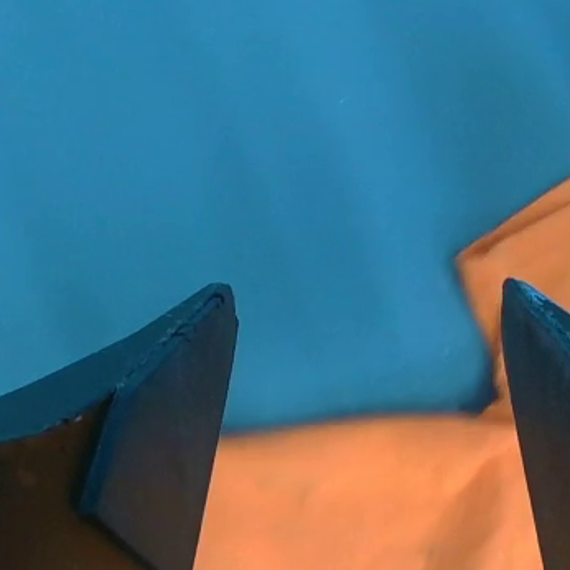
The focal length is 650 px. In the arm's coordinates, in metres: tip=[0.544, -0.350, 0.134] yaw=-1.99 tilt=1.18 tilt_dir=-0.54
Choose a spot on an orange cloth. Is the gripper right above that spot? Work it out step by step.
Orange cloth: pixel (402, 511)
Where the gripper would land: (292, 339)
Offset right in the picture: about 0.044 m
Offset up in the picture: about -0.062 m
Picture right, in the arm's axes = (cos(yaw), sin(yaw)) = (cos(-1.99), sin(-1.99)) = (-0.407, -0.913)
Picture up, in the arm's axes = (-sin(yaw), cos(yaw)) = (0.913, -0.407)
Move = offset right * picture right + offset up * picture up = 0.044 * (-0.407, -0.913) + (-0.062) * (0.913, -0.407) = (-0.075, -0.015) m
New position = tip + move = (0.544, -0.350) + (-0.075, -0.015) = (0.469, -0.365) m
Length of the move = sqrt((-0.075)^2 + (-0.015)^2) = 0.076 m
Lined up (within 0.02 m)? 0.076 >= 0.02, so no
